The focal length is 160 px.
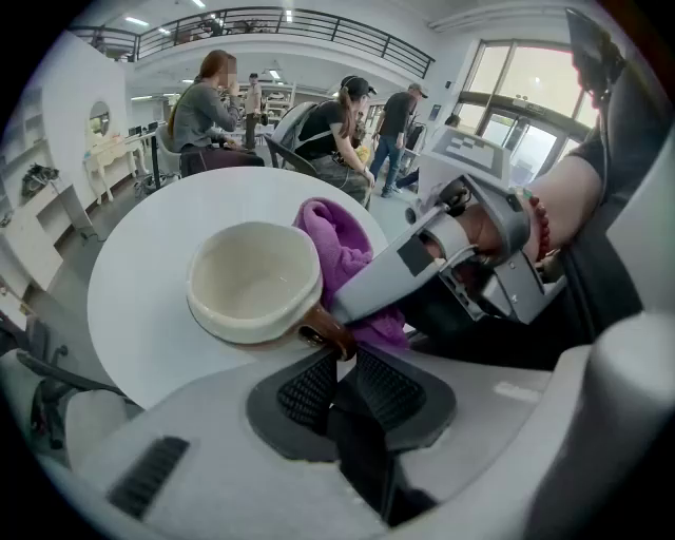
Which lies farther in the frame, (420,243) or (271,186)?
(271,186)

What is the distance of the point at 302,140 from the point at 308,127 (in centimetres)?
11.6

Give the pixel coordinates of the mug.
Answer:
[253,284]

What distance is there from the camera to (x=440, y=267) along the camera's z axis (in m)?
0.086

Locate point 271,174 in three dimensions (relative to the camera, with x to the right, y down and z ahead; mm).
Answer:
(-181, -241, 357)

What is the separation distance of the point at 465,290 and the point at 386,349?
72 mm

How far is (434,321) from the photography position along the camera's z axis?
4.57 inches

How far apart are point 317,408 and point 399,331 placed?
0.251ft

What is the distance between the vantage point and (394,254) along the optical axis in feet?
0.309

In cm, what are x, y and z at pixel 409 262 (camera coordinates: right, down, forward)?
(4.1, -0.3, 9.1)

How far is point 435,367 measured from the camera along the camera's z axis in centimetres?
6.1

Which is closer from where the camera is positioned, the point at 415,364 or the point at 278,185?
the point at 415,364

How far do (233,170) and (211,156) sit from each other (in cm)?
67.2

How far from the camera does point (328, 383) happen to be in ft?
0.302

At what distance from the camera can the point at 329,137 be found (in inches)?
39.68

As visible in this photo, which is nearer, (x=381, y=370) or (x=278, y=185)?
(x=381, y=370)

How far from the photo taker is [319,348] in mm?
97

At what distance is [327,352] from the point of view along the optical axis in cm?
9.3
